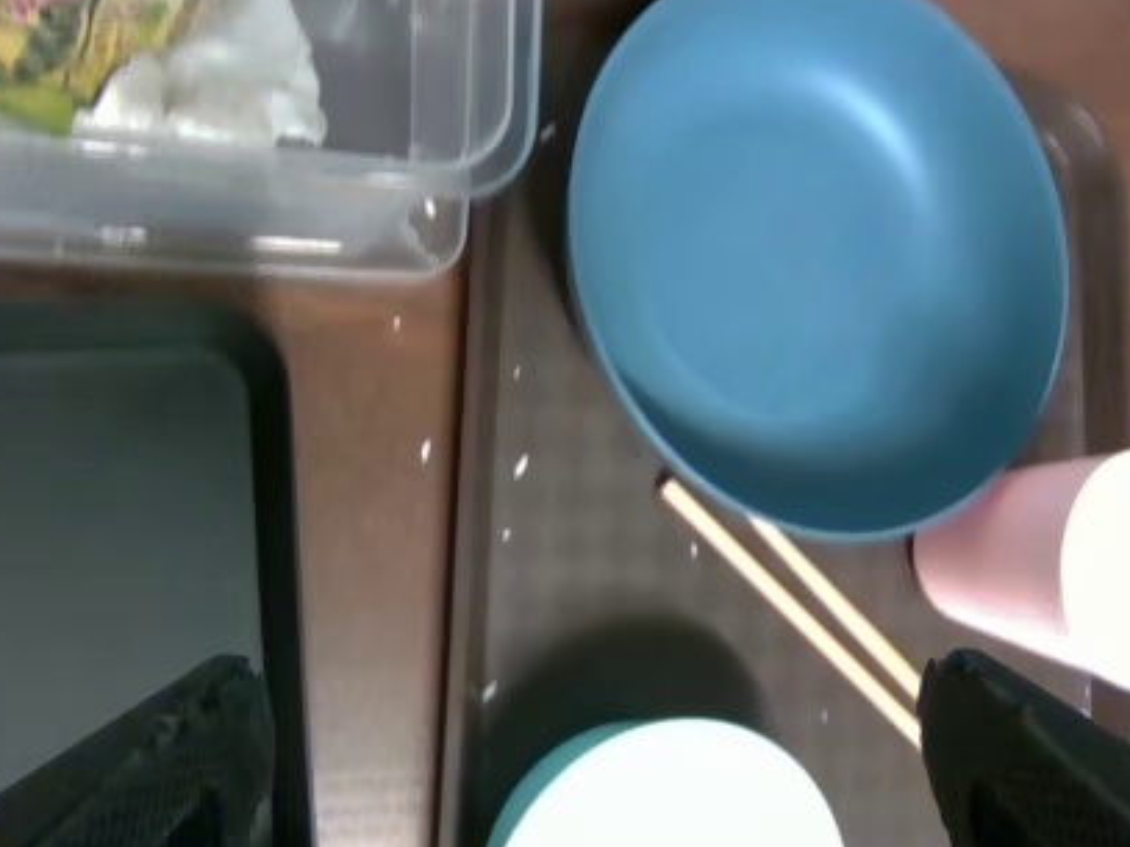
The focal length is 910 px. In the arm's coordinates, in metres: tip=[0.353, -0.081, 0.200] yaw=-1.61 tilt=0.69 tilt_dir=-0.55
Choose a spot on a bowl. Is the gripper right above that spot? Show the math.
Bowl: pixel (814, 229)
Going straight down, the gripper lands at: (338, 569)
Error right in the image ≈ 0.177 m
Error up in the image ≈ 0.130 m
Image right, in the arm's axes = (cos(yaw), sin(yaw)) = (cos(-1.61), sin(-1.61)) = (-0.039, -0.999)
Image up, in the arm's axes = (-sin(yaw), cos(yaw)) = (0.999, -0.039)
Move = error right × image right + error up × image up = 0.177 × (-0.039, -0.999) + 0.130 × (0.999, -0.039) = (0.123, -0.182) m
Goal = tip + move = (0.353, -0.081) + (0.123, -0.182) = (0.476, -0.263) m
Length of the move = √(0.123² + (-0.182)²) = 0.220 m
Lined up (within 0.02 m)? 0.220 ≥ 0.02, so no
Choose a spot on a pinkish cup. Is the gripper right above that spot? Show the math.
Pinkish cup: pixel (1073, 565)
Going straight down, the gripper lands at: (338, 569)
Error right in the image ≈ 0.214 m
Error up in the image ≈ 0.002 m
Image right, in the arm's axes = (cos(yaw), sin(yaw)) = (cos(-1.61), sin(-1.61)) = (-0.039, -0.999)
Image up, in the arm's axes = (-sin(yaw), cos(yaw)) = (0.999, -0.039)
Move = error right × image right + error up × image up = 0.214 × (-0.039, -0.999) + 0.002 × (0.999, -0.039) = (-0.006, -0.214) m
Goal = tip + move = (0.353, -0.081) + (-0.006, -0.214) = (0.347, -0.295) m
Length of the move = √((-0.006)² + (-0.214)²) = 0.214 m
Lined up (within 0.02 m)? 0.214 ≥ 0.02, so no
